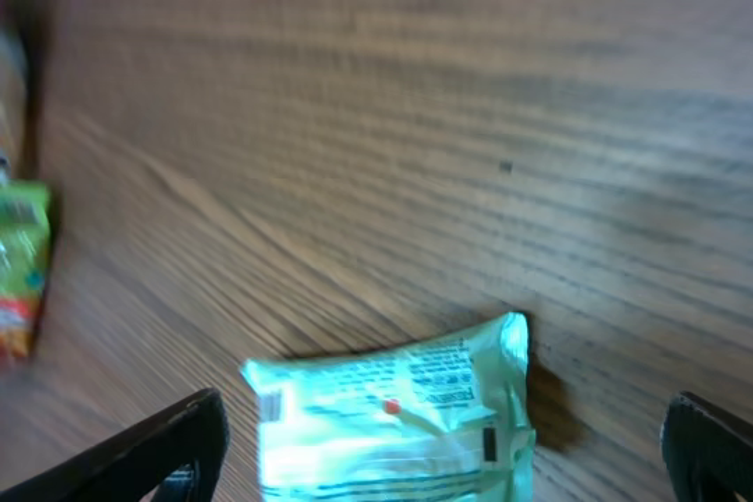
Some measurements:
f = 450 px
Q: Which way should you move, and how far in each direction, so you point directly at the teal snack packet at x=395, y=424? Use meters.
A: 0.02 m left / 0.05 m down
Q: How far must you still advance to be level with the teal snack packet at x=395, y=424? Use meters.
A: 0.05 m
